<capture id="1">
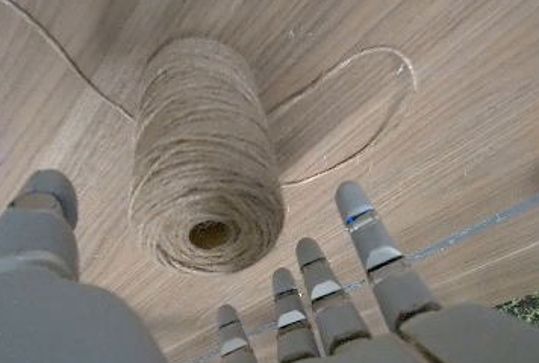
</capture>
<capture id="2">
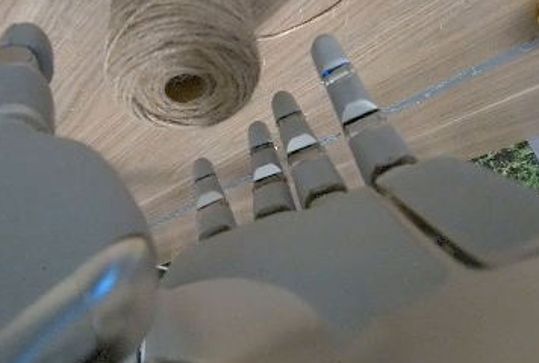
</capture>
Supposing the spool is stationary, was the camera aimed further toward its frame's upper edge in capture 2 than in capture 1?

No.

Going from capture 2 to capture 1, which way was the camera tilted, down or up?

Up.

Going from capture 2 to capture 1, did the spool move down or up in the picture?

Down.

